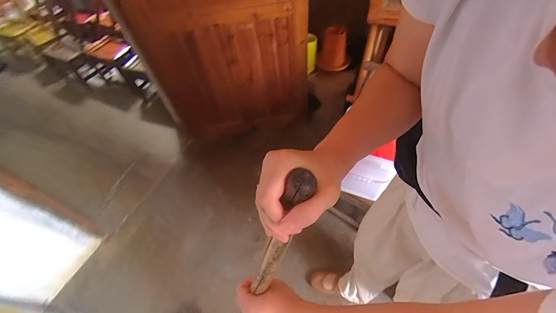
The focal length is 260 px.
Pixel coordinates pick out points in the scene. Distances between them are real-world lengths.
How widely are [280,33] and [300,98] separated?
50.3 centimetres

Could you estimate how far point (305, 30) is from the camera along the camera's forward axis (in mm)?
1264

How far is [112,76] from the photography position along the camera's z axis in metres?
2.143

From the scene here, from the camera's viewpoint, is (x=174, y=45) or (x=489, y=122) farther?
(x=174, y=45)

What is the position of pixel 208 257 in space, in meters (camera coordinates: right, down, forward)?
(-0.339, 0.493, 1.272)

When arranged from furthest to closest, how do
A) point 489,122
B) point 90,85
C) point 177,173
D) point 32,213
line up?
point 90,85 → point 177,173 → point 32,213 → point 489,122

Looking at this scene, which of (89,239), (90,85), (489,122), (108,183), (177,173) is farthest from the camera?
(90,85)

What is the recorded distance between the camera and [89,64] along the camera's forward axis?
6.904ft

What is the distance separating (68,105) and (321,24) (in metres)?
1.855

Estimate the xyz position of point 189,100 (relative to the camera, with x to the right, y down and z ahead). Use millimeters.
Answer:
(-494, -311, 1460)

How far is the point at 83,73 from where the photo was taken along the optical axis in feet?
7.066

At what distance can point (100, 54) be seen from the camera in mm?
1935

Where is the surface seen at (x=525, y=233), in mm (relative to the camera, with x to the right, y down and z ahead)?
(192, 60, 202)

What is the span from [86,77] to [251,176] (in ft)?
5.380

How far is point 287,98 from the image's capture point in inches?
64.77

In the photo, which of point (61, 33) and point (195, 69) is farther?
point (61, 33)

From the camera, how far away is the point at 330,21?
1.536 metres

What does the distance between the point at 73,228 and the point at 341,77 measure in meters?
1.610

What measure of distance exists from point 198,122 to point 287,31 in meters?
0.746

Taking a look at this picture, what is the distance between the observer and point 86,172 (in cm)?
176.1

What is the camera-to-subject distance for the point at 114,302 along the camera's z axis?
4.002 feet

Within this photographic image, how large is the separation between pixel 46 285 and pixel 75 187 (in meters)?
0.736

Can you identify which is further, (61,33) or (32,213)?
(61,33)
